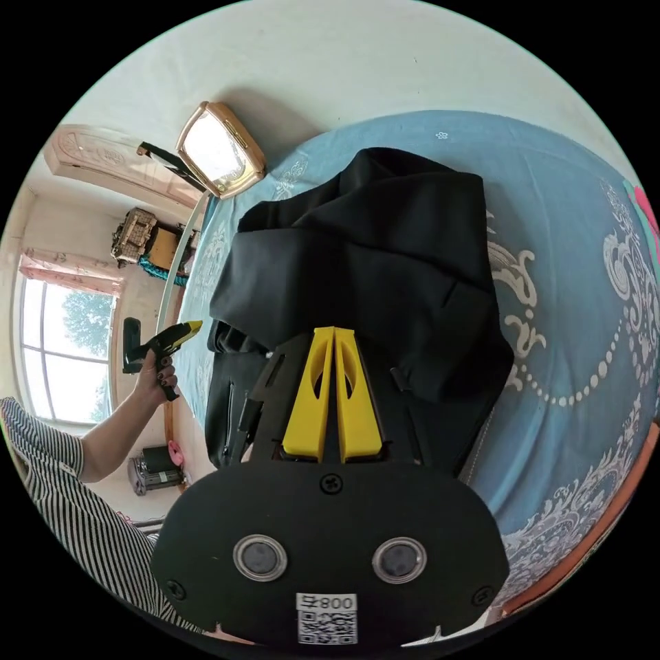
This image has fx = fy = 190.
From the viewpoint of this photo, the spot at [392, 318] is 28.5 cm away.
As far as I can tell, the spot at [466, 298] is 22.0 cm from the camera.
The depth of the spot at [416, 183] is 24.9 cm.
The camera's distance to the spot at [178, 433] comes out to 316.8 cm.
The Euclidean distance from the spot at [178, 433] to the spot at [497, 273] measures 528.1 cm.
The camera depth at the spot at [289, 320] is 35.4 cm.
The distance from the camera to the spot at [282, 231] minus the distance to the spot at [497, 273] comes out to 13.3 cm.
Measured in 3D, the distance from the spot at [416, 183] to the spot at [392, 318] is 23.9 cm.
